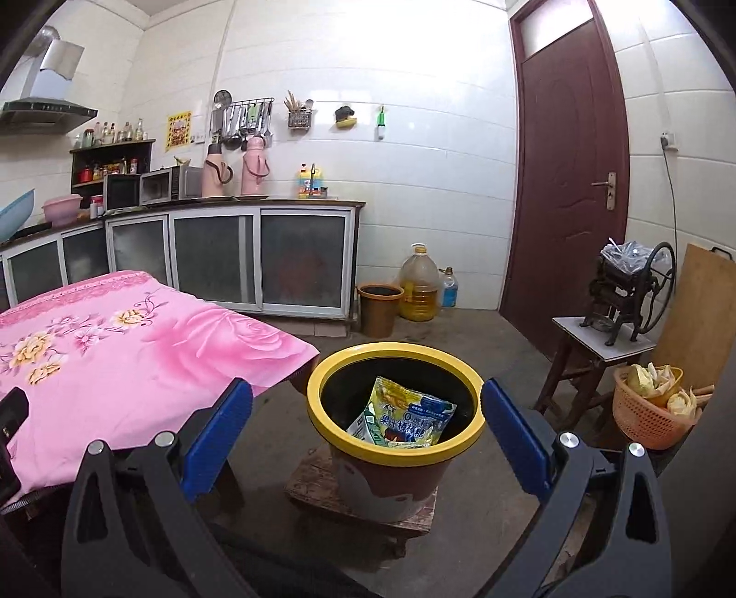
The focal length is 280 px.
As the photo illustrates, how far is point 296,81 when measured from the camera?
1.537 meters

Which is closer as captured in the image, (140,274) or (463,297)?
(140,274)

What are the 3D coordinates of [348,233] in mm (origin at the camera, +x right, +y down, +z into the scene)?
(-96, -326, 1382)

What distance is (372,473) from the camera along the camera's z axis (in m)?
0.325

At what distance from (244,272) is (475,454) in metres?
1.391

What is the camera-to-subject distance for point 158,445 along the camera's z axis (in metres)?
0.055

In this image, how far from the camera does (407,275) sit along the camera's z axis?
1874mm

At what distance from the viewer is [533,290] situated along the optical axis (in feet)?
5.433

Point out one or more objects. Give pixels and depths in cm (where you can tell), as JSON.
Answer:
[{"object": "wrapper", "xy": [405, 416], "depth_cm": 47.0}, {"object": "bin", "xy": [395, 448]}]

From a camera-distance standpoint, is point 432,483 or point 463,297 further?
point 463,297

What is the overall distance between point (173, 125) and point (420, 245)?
2223 millimetres

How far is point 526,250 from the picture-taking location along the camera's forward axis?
1.749 meters

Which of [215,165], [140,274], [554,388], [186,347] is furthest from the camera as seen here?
[215,165]

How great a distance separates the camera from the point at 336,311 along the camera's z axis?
1528 mm

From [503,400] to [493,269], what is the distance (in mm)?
2196

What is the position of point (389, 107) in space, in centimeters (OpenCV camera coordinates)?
(15.2, -134.6, 164.9)

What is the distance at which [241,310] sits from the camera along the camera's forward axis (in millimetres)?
1484

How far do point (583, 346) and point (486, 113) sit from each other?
182.9cm
